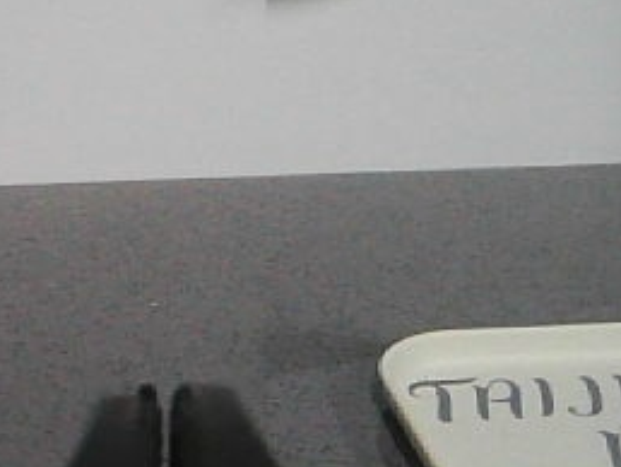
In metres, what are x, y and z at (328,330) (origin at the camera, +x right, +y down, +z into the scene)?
(0.007, 0.040, 0.491)

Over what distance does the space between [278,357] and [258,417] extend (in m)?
0.05

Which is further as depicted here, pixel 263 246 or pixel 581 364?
pixel 263 246

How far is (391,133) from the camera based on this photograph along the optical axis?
69.7 centimetres

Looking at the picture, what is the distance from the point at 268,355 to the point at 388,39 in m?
0.27

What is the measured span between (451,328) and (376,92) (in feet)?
0.73

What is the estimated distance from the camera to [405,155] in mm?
703

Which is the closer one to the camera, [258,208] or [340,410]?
[340,410]

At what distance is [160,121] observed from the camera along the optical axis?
66.3 cm

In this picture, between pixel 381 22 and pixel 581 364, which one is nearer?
pixel 581 364

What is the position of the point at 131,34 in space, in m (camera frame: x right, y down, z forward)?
(-0.098, -0.109, 0.641)

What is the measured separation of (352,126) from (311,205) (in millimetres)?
73

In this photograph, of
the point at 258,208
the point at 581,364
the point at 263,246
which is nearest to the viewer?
the point at 581,364

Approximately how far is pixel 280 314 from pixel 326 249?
85 millimetres

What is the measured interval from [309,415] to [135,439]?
0.32m

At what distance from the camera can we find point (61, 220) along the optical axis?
0.60 meters

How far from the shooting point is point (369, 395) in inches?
17.30

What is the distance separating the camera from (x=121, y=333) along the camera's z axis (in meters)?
0.48

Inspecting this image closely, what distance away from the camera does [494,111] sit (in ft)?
2.32

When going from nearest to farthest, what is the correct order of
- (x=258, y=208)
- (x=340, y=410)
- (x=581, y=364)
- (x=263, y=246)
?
1. (x=340, y=410)
2. (x=581, y=364)
3. (x=263, y=246)
4. (x=258, y=208)

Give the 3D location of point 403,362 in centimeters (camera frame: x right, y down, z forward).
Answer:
(3.3, 4.7, 44.8)

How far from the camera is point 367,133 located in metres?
0.69

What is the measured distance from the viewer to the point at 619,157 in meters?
0.73
